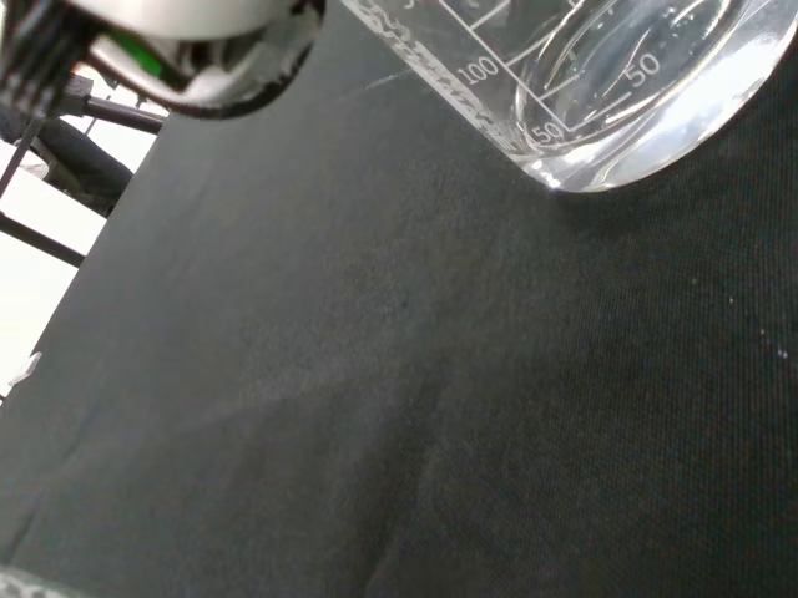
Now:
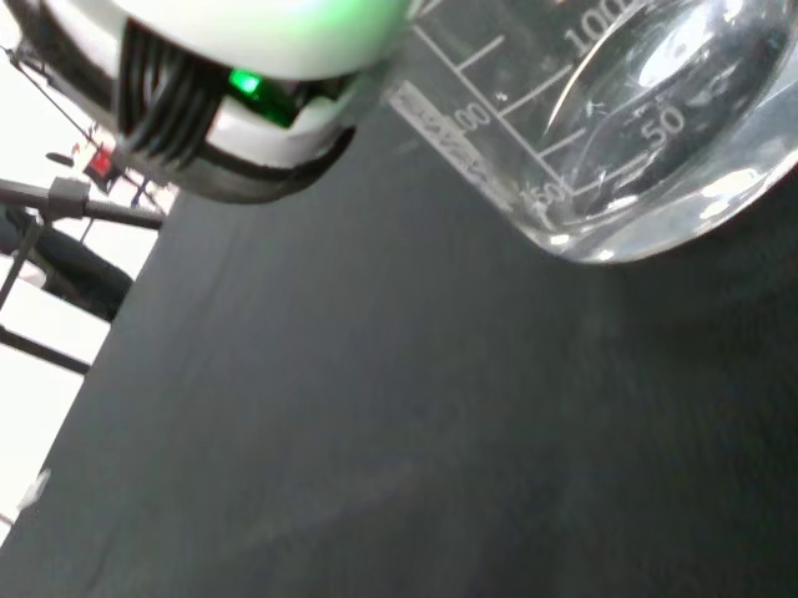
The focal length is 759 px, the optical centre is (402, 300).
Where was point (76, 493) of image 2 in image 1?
[63, 373]
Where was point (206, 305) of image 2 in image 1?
[191, 212]
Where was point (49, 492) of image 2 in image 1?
[39, 371]
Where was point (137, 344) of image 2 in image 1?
[127, 242]
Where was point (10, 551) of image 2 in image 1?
[1, 421]
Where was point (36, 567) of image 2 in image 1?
[24, 435]
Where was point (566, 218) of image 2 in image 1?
moved
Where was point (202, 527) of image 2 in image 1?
[167, 405]
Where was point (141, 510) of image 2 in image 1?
[118, 389]
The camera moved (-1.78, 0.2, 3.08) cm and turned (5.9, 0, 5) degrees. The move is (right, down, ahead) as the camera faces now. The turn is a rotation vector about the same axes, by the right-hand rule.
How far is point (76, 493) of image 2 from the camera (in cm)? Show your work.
In image 1: (63, 373)
Lens distortion: small
Corrected for the turn = (63, 373) rotated by (-5.9, 0, -5) degrees = (68, 483)
Parallax in y = 483 - 493 = -10 px
Pixels from centre = 483 - 300 = 183 px
Depth = (focal length * move down - pixels from centre * move ahead) / parallax = (759 * 0.2 - 183 * 3.08) / (-10) = (151.8 - 563.64) / (-10) = -411.84 / (-10) = 41.2 cm
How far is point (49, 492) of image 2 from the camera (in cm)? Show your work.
In image 1: (39, 371)
Lens distortion: small
Corrected for the turn = (39, 371) rotated by (-5.9, 0, -5) degrees = (44, 483)
Parallax in y = 483 - 492 = -9 px, too small to triangulate
Depth ≈ 46.7 cm
